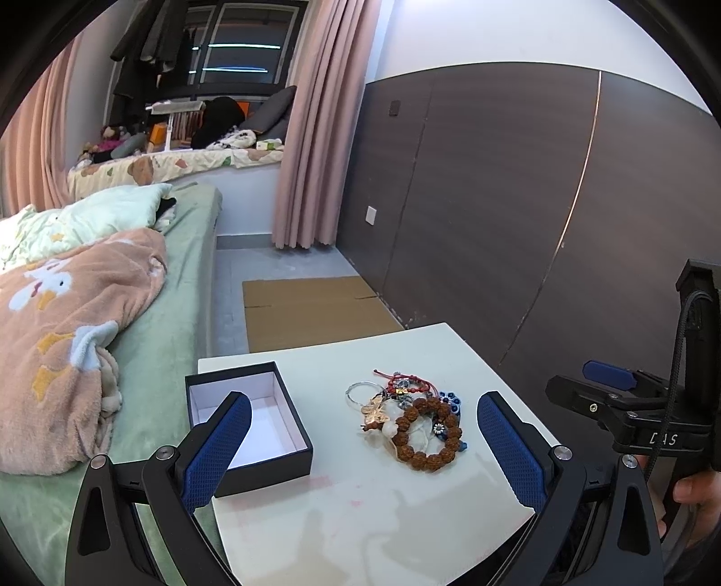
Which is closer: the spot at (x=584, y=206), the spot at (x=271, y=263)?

spot at (x=584, y=206)

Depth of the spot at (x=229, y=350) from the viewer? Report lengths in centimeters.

95.0

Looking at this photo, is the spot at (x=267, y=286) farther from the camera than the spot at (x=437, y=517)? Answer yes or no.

yes

